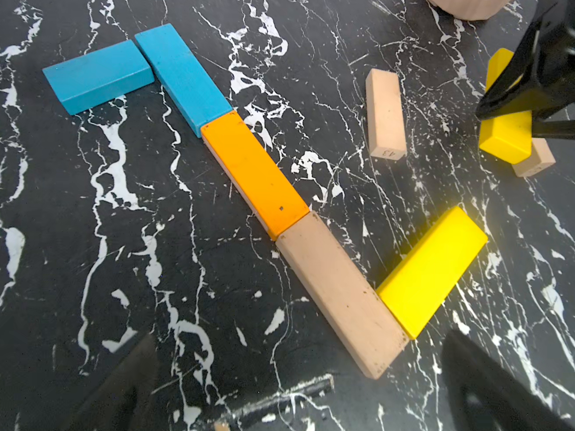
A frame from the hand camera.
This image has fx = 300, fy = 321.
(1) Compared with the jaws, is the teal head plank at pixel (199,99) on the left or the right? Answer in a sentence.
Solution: It's left for the teal head plank at pixel (199,99).
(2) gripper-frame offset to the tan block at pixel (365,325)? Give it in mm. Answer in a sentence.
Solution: In the end effector's own frame, reaching the tan block at pixel (365,325) takes a move of 37 millimeters to the right, 56 millimeters down and 51 millimeters forward.
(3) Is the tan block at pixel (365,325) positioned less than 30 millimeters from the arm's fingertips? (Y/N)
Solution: N
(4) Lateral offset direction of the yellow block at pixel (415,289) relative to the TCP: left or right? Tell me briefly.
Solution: Looks like right.
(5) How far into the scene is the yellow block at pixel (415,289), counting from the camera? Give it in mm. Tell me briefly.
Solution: Maybe 179 millimeters.
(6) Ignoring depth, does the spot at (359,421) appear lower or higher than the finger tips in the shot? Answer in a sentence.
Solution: The spot at (359,421) is lower in the shot.
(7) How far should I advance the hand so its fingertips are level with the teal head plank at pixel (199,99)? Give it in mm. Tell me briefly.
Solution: 146 millimeters.
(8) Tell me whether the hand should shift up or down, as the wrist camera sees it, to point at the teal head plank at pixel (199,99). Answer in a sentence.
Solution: Move the hand up.
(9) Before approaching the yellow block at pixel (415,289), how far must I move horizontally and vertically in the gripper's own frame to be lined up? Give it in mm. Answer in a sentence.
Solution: The alignment correction needed for the yellow block at pixel (415,289) in gripper coordinates is 70 millimeters to the right and 49 millimeters down.
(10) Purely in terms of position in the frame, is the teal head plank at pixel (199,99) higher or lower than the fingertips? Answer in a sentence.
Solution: In the frame, the teal head plank at pixel (199,99) appears higher than the fingertips.
